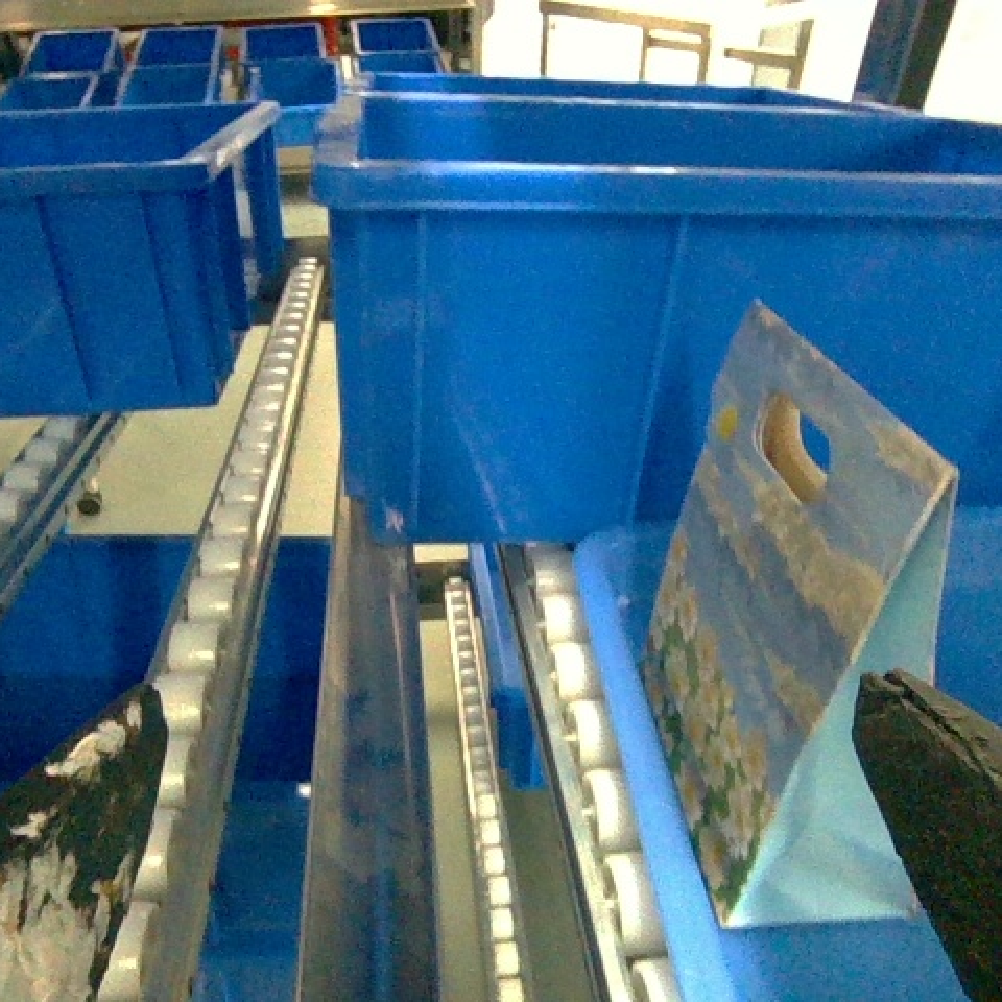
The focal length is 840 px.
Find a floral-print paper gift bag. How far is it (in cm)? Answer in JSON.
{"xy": [804, 575], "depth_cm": 21.9}
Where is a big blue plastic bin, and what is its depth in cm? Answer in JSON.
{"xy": [554, 266], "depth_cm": 32.8}
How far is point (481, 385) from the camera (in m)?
0.354
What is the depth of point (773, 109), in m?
0.661
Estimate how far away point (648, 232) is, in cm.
32.3
